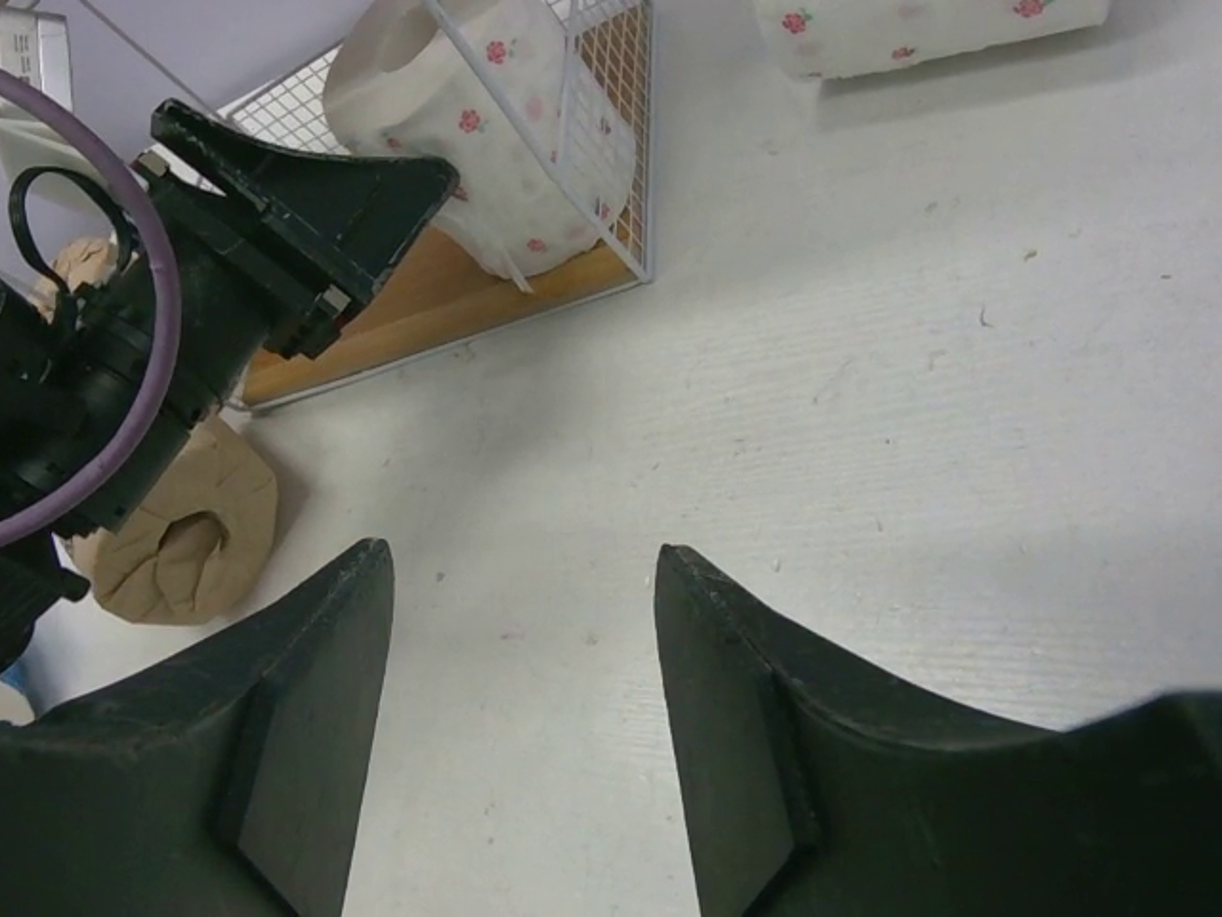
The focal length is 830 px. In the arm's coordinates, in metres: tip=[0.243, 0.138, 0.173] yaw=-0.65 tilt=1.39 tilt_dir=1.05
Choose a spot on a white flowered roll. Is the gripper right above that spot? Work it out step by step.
White flowered roll: pixel (900, 42)
Where the gripper would land: (821, 709)
Offset right in the picture: about 0.081 m
Offset up in the picture: about 0.240 m
Picture right, in the arm's axes = (cos(yaw), sin(yaw)) = (cos(-0.65), sin(-0.65)) = (0.796, -0.605)
Picture up, in the arm's axes = (-sin(yaw), cos(yaw)) = (0.605, 0.796)
Move = offset right * picture right + offset up * picture up = 0.081 * (0.796, -0.605) + 0.240 * (0.605, 0.796) = (0.210, 0.142) m
Goal = tip + move = (0.243, 0.138) + (0.210, 0.142) = (0.453, 0.280) m
Distance to move = sqrt(0.210^2 + 0.142^2) = 0.254 m
Lined up (within 0.02 m)? 0.254 >= 0.02, so no
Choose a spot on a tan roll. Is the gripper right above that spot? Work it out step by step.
Tan roll: pixel (170, 568)
Where the gripper would land: (821, 709)
Offset right in the picture: about -0.314 m
Offset up in the picture: about 0.096 m
Picture right, in the arm's axes = (cos(yaw), sin(yaw)) = (cos(-0.65), sin(-0.65)) = (0.796, -0.605)
Picture up, in the arm's axes = (-sin(yaw), cos(yaw)) = (0.605, 0.796)
Move = offset right * picture right + offset up * picture up = -0.314 * (0.796, -0.605) + 0.096 * (0.605, 0.796) = (-0.192, 0.266) m
Goal = tip + move = (0.243, 0.138) + (-0.192, 0.266) = (0.051, 0.404) m
Distance to move = sqrt((-0.192)^2 + 0.266^2) = 0.328 m
Lined up (within 0.02 m)? 0.328 >= 0.02, so no
